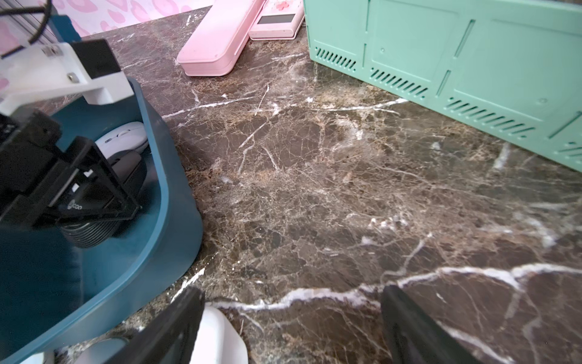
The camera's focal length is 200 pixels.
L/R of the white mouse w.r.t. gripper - left
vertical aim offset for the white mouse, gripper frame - up: 21 mm
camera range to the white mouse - 256 mm
